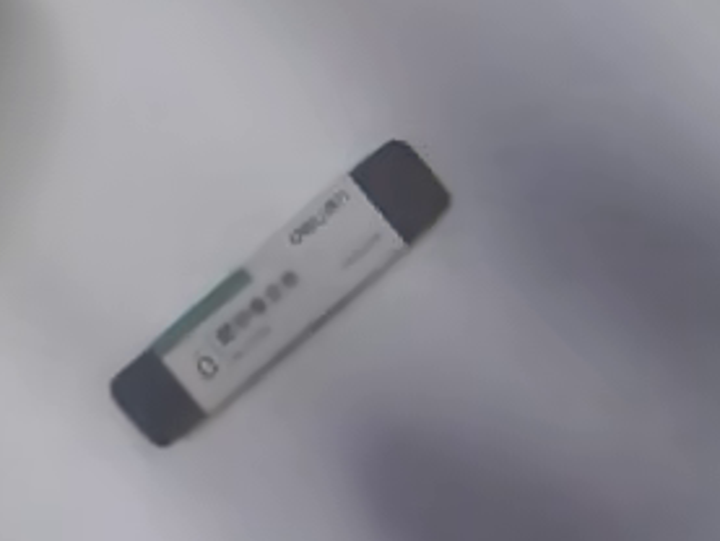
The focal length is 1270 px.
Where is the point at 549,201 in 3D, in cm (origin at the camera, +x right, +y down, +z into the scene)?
(3.3, -1.2, 22.4)

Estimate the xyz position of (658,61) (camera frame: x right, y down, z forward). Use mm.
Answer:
(51, -35, 222)

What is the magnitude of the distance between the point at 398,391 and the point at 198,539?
4.6 cm

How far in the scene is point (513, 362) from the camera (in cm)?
22.5

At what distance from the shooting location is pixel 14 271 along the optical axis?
0.755 ft

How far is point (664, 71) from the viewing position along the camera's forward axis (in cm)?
22.2

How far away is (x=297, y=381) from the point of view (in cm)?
22.8

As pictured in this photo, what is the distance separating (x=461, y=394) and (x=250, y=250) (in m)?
0.045

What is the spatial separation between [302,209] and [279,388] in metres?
0.032

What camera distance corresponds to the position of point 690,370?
22.4 centimetres

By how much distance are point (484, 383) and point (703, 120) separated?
58 mm

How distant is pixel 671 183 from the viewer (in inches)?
8.77

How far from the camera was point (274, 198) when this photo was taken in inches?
8.93

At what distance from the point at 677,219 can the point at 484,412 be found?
4.7 centimetres

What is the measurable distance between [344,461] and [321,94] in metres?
0.065

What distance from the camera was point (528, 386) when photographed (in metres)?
0.226

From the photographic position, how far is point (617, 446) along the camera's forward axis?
8.86 inches

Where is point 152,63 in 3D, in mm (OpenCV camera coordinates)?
(-37, -37, 227)
